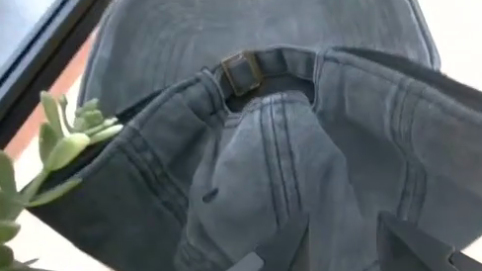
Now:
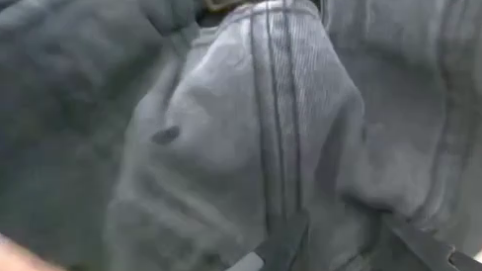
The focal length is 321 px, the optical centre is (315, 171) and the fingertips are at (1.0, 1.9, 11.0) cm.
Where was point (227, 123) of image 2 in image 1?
[248, 181]
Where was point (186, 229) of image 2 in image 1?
[225, 262]
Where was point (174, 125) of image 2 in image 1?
[216, 187]
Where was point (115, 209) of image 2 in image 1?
[181, 249]
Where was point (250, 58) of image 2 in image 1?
[260, 136]
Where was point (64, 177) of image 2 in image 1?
[147, 232]
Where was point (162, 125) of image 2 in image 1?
[209, 188]
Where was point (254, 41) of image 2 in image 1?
[262, 124]
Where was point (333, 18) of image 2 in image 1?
[323, 100]
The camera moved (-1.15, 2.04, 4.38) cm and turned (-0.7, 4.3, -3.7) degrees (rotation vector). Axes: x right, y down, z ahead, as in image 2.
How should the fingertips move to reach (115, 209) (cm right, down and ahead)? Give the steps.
Match in image 1: (181, 249)
Lens distortion: small
Corrected for the turn = (181, 249) rotated by (0.7, -4.3, 3.7) degrees = (147, 238)
Parallax in x = 147 - 115 = 32 px
Pixels from centre = 147 - 315 = -168 px
Depth = (focal length · move right - pixels from centre · move ahead) / parallax = (321 · (-1.15) - (-168) · 4.38) / 32 = (-369.15 - (-735.84)) / 32 = 366.69 / 32 = 11.5 cm
Right of the camera = (x - centre x) · depth / focal length = (115 - 315) · 11.5 / 321 = -7.2 cm
Down from the camera = (y - centre y) · depth / focal length = (209 - 171) · 11.5 / 321 = 1.4 cm
Offset = (right, down, depth) - fingertips = (-7.2, 1.4, 11.5) - (1.0, 1.9, 11.0) = (-8.2, -0.5, 0.5) cm
Would the fingertips close on that exact spot? no
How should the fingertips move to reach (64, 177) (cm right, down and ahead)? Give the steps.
Match in image 1: (147, 232)
Lens distortion: small
Corrected for the turn = (147, 232) rotated by (0.7, -4.3, 3.7) degrees = (112, 218)
Parallax in x = 112 - 64 = 48 px
Pixels from centre = 112 - 315 = -203 px
Depth = (focal length · move right - pixels from centre · move ahead) / parallax = (321 · (-1.15) - (-203) · 4.38) / 48 = (-369.15 - (-889.14)) / 48 = 519.99 / 48 = 10.8 cm
Right of the camera ≈ -8.6 cm
Down from the camera ≈ 0.2 cm
Offset = (right, down, depth) - fingertips = (-8.6, 0.2, 10.8) - (1.0, 1.9, 11.0) = (-9.6, -1.7, -0.2) cm
Would the fingertips close on that exact spot? no
